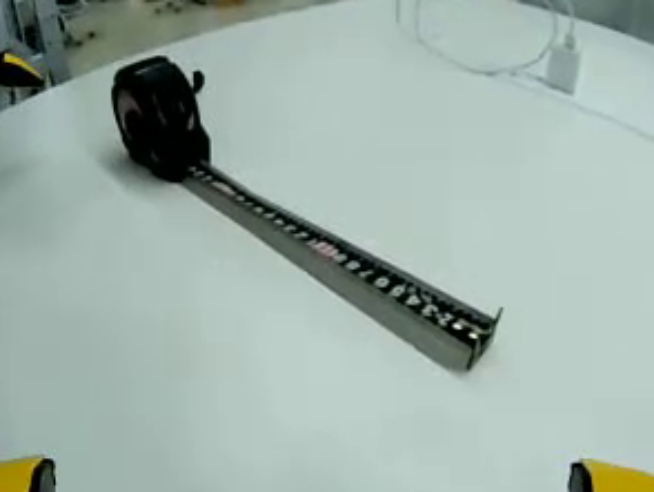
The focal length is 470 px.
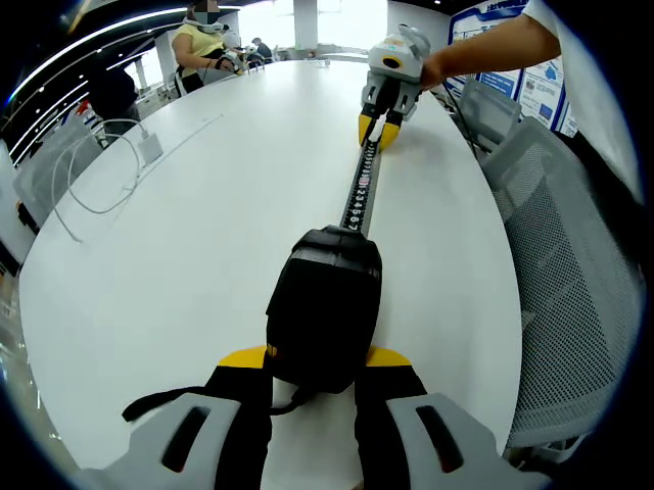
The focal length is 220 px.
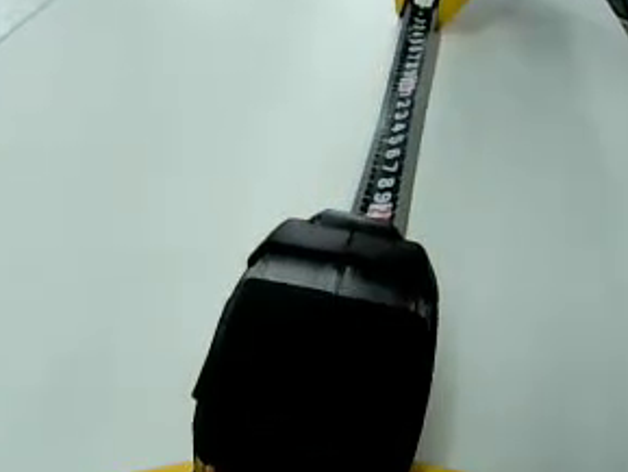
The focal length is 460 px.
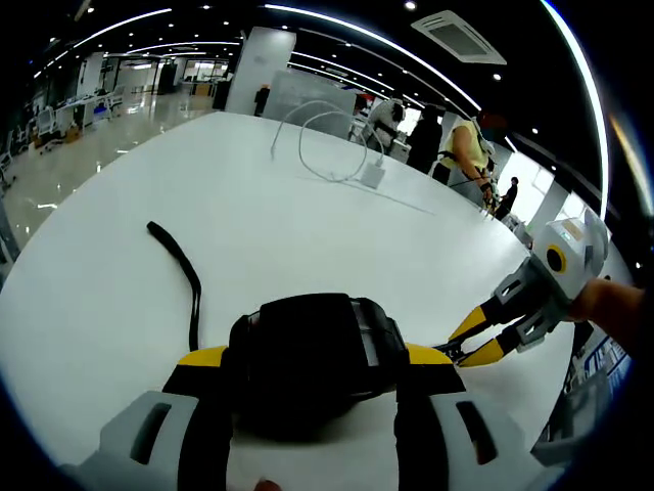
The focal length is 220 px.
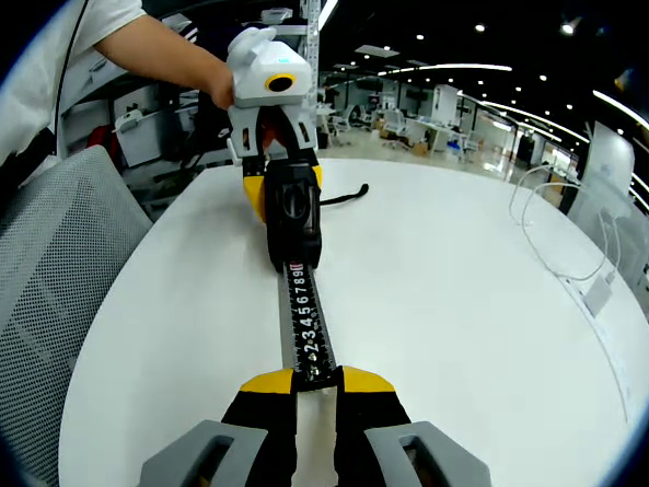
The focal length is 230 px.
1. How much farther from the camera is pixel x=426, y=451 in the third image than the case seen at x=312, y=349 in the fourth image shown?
7.4 centimetres
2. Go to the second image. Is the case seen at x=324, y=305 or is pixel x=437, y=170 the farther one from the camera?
Pixel x=437, y=170
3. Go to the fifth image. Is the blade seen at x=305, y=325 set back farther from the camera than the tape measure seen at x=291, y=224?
No
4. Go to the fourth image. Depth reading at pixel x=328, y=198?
Roughly 35.8 centimetres
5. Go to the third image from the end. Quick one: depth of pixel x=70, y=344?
Roughly 16.6 centimetres
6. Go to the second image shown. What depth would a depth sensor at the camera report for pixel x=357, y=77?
Roughly 73.1 centimetres
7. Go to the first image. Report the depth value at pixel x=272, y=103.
Roughly 43.5 centimetres
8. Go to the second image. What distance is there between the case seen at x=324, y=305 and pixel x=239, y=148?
Roughly 32.5 centimetres
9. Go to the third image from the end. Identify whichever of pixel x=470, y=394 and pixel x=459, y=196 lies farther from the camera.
Pixel x=459, y=196
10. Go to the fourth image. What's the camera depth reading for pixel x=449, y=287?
Roughly 28.3 centimetres
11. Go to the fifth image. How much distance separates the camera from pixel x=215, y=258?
Roughly 21.3 centimetres
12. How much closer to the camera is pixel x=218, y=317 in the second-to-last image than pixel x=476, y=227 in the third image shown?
5.8 centimetres
